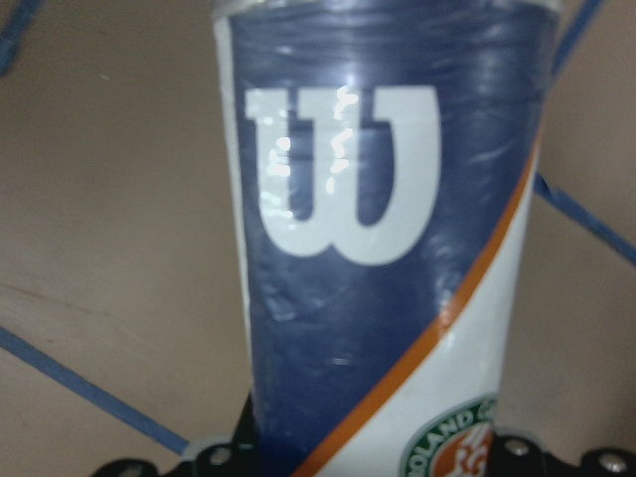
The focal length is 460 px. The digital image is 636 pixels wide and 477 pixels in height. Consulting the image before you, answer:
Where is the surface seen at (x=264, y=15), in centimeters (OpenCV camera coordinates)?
(-1.0, -3.6, 7.5)

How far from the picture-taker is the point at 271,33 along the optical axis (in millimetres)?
75

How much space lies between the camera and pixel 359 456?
0.093 m

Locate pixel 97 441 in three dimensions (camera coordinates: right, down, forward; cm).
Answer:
(-13.0, 11.9, 26.4)

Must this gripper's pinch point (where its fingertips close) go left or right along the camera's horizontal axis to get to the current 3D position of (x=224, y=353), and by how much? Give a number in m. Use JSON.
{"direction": "left", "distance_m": 0.068}

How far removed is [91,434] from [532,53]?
290mm

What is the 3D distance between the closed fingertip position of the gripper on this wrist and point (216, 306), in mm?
126

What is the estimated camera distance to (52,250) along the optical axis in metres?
0.252

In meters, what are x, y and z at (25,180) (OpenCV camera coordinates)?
(-0.161, -0.030, 0.247)

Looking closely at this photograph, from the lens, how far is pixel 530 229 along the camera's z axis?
26.9 cm

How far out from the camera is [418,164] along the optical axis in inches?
2.95

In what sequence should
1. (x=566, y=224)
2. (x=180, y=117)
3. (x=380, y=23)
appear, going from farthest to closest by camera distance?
(x=566, y=224)
(x=180, y=117)
(x=380, y=23)

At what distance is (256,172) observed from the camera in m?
0.083

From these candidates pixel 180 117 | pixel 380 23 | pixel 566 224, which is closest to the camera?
pixel 380 23

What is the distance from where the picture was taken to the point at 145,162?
0.251 m

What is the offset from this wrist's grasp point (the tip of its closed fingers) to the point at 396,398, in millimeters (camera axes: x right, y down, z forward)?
(3, -29, -71)

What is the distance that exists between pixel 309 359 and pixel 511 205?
47 mm

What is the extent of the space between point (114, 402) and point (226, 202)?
0.132m

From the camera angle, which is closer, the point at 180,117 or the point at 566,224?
the point at 180,117

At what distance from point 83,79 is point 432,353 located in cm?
24.1

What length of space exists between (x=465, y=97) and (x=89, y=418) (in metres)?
0.276

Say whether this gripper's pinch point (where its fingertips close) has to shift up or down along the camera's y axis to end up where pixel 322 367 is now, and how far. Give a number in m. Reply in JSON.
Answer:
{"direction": "up", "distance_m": 0.035}

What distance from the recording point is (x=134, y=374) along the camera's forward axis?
0.261 m

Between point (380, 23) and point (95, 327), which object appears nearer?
point (380, 23)

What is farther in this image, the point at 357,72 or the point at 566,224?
the point at 566,224

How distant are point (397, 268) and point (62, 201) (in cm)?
23.1

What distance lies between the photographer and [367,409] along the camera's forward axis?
89mm
